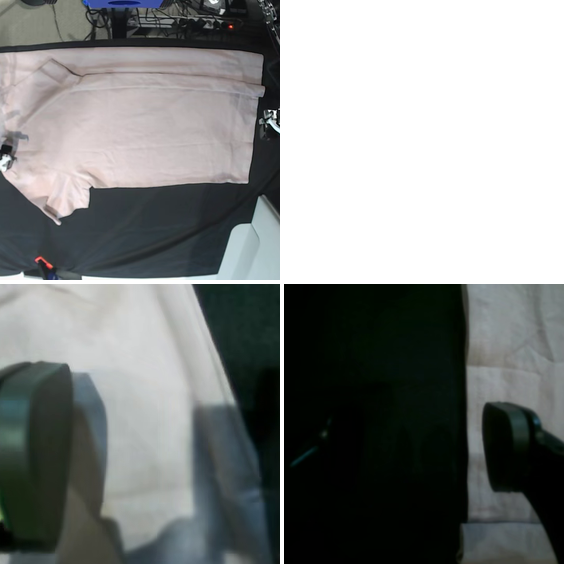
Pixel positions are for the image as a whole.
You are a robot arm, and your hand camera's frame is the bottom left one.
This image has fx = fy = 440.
How far off is the spot at (116, 301) from whoever took this picture?
[a] 15.8 centimetres
[b] 11.1 centimetres
[b] 11.1 centimetres
Tell me how far into the scene the spot at (184, 371) sits, measured from the camera.
[a] 11.0 centimetres
[b] 5.9 centimetres
[a] 11.0 centimetres
What's the z-distance of the spot at (117, 316) from the camera?
[a] 22.9 centimetres
[b] 11.1 centimetres
[b] 11.1 centimetres
What depth would a depth sensor at the camera report for the spot at (103, 503)?
[a] 18.9 centimetres
[b] 11.5 centimetres
[b] 11.5 centimetres
